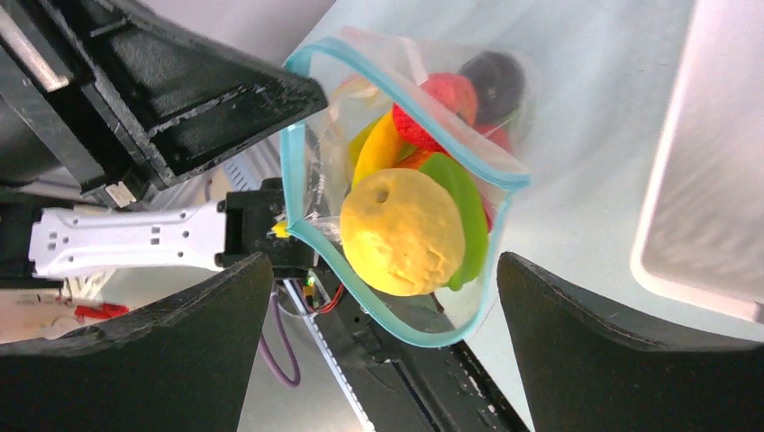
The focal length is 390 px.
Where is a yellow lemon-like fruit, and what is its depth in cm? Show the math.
Position in the image: (402, 233)
Opposite edges: (402, 168), (402, 295)
Apparent size = 295 - 168 = 127 px
Actual size ≈ 7.0 cm
Depth = focal length * actual size / apparent size = 390 * 7.0 / 127 = 21.5 cm
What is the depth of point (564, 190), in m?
0.348
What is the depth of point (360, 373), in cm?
40.8
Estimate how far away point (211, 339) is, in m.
0.098
